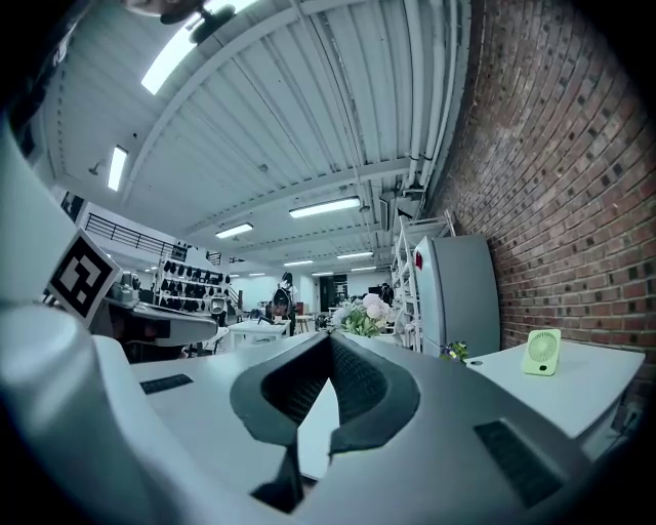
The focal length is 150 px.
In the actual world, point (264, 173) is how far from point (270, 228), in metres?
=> Best guess: 1.817 metres.
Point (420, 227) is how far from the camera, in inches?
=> 65.5 inches, roughly.
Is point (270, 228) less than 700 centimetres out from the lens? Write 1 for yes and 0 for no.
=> 1
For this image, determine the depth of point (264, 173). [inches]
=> Close to 81.2 inches.
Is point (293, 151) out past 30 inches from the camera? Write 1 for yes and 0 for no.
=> 1
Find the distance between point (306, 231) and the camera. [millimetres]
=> The camera is 4025 millimetres from point (306, 231).
